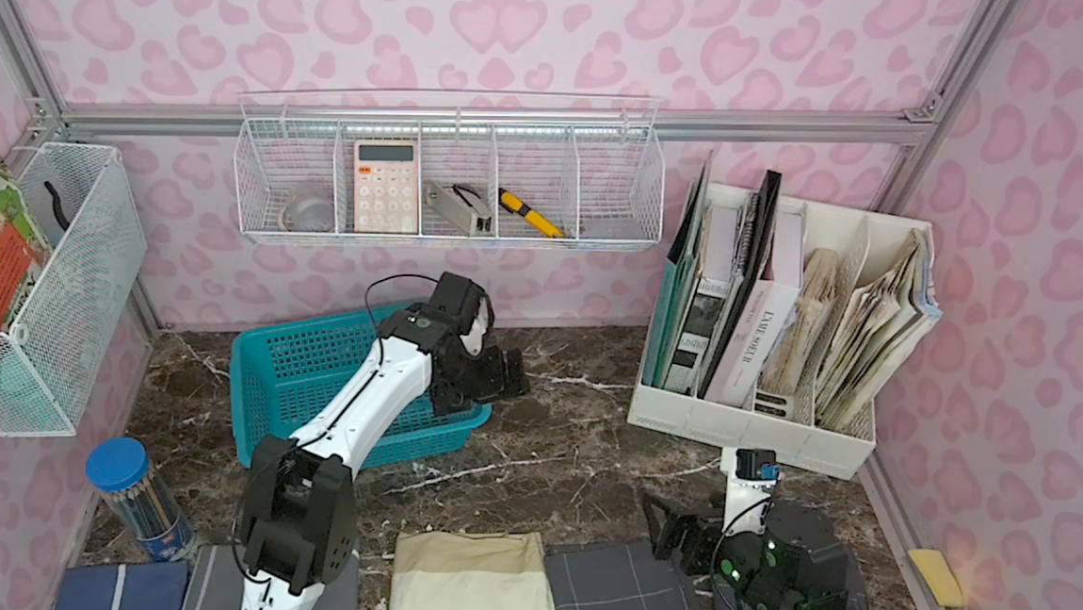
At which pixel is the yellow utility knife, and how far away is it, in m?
(543, 226), 0.989 m
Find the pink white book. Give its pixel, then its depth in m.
(742, 365), 1.010 m
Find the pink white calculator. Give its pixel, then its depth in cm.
(385, 203), 96.8 cm
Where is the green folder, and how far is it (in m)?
(678, 281), 0.894 m
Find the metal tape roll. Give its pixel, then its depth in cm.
(315, 218), 98.7 cm
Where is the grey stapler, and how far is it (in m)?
(467, 215), 0.910 m
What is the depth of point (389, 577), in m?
0.934
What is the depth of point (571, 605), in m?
0.889
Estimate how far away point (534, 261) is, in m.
1.180
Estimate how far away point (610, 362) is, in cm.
118.4
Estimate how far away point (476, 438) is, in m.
1.077
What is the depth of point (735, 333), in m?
0.917
